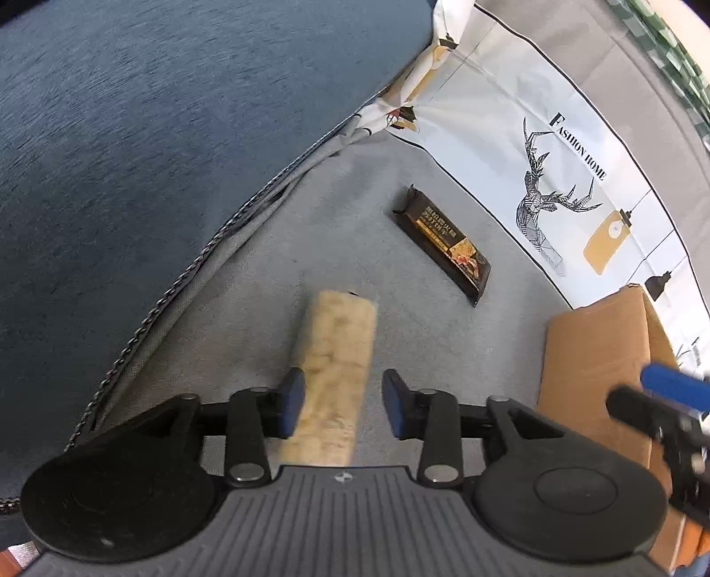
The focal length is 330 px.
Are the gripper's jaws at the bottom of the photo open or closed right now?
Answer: The gripper is open, with a gap between its two jaws.
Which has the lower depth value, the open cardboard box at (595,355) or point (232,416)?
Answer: Point (232,416).
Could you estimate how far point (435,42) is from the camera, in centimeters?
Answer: 28.3 cm from the camera.
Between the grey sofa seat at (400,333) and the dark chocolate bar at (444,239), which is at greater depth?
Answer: The dark chocolate bar sits farther back.
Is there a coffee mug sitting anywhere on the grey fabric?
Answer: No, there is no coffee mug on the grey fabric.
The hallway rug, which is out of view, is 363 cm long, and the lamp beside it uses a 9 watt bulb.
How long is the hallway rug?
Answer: The hallway rug is 363 cm long.
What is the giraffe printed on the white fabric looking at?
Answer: It's a deer, not a giraffe.
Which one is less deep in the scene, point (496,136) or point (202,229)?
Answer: Point (202,229), by the look of it.
